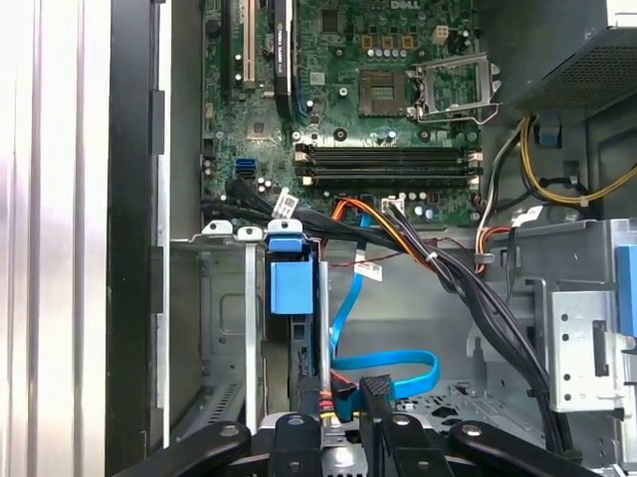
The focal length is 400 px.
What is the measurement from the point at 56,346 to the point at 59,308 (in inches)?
1.32

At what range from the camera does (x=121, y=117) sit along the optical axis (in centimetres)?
18.3

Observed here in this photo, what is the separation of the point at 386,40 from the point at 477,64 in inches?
3.21

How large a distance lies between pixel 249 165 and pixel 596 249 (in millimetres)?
254

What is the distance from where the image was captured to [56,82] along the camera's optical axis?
0.358 m

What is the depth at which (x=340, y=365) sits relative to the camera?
0.818ft

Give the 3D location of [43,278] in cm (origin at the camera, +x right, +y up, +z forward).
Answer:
(-24.5, -3.1, 34.9)

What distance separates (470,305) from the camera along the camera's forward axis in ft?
0.849

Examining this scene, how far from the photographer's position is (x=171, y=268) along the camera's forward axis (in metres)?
0.269

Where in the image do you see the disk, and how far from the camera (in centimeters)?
(290, 288), 19.8 centimeters

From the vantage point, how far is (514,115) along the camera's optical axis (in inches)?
13.37

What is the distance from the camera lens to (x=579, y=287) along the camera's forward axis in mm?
225

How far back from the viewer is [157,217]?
0.187m

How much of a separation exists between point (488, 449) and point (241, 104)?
0.320 meters

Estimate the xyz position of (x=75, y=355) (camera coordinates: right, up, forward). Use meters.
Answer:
(-0.214, -0.099, 0.346)

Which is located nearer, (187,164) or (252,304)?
(252,304)

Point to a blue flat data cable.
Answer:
[403,358]

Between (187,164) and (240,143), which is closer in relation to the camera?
(187,164)

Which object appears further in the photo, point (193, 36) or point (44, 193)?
point (44, 193)
